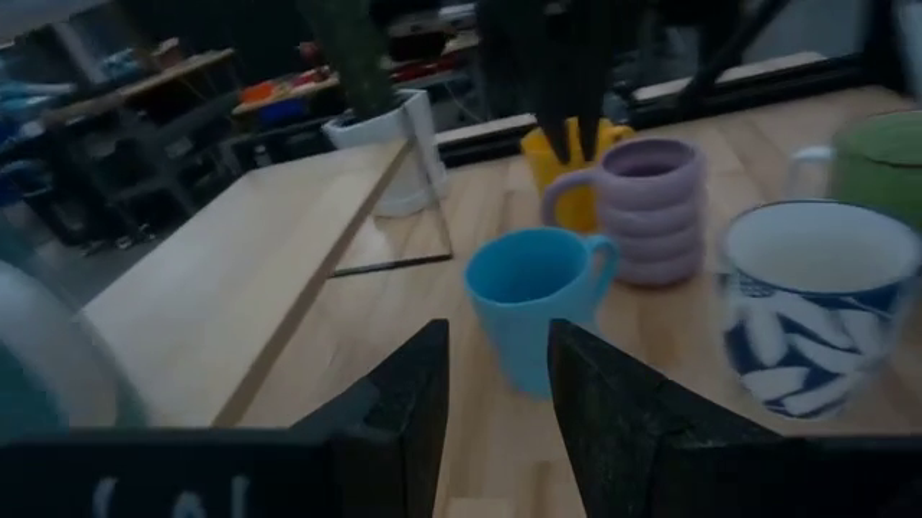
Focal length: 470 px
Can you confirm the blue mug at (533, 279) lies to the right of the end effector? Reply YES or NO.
YES
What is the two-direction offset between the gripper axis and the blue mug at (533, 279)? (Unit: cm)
Right by 4.2 centimetres, then down by 7.8 centimetres
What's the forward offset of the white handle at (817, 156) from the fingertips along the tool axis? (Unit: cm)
24.8 centimetres
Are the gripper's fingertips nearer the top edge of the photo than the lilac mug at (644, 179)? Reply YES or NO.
NO
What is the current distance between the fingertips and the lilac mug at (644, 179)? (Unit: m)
0.276 metres
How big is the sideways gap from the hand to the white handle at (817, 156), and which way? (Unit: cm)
Right by 24.6 centimetres
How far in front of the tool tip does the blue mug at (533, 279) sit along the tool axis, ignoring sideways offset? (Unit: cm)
23.6 centimetres
